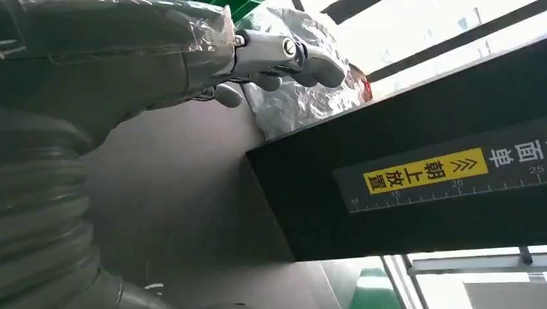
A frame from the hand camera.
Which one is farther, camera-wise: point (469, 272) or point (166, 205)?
Point (469, 272)
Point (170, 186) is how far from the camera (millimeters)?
222 millimeters
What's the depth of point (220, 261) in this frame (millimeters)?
235 millimeters
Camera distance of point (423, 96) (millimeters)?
205 millimeters
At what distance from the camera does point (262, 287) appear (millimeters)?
262 millimeters
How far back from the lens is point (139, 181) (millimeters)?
205 millimeters
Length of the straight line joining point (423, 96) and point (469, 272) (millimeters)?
1925 millimeters
